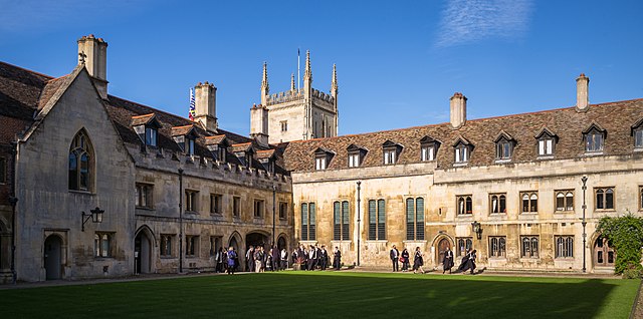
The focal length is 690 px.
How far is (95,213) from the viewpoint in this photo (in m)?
29.2

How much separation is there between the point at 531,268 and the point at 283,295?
72.8 feet

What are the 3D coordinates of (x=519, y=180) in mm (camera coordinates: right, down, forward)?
(10997, 1141, 38031)

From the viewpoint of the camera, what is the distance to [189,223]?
36500 mm

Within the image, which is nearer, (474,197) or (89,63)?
(89,63)

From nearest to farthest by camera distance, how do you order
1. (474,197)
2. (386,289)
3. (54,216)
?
1. (386,289)
2. (54,216)
3. (474,197)

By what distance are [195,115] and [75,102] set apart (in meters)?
14.9

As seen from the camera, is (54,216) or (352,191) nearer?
(54,216)

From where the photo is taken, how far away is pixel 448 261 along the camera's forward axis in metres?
35.6

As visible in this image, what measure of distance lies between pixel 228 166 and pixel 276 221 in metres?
6.27

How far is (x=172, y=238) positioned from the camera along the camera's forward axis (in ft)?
116

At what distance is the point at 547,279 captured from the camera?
96.8ft

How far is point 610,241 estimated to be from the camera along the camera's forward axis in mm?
34906

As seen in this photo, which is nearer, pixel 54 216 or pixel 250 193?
pixel 54 216

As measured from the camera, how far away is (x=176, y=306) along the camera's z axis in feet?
52.4

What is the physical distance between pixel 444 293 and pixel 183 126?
21.7 m

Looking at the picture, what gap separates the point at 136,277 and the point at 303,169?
17.7 m

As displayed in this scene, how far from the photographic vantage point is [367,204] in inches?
1688

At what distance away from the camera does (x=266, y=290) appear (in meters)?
21.0

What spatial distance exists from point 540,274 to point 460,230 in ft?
19.9

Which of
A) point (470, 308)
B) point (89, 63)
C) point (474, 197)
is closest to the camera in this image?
point (470, 308)

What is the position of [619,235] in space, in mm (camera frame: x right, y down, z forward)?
(14787, 3765, 34062)

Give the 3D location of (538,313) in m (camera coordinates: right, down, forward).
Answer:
(4.76, 3.39, 15.09)
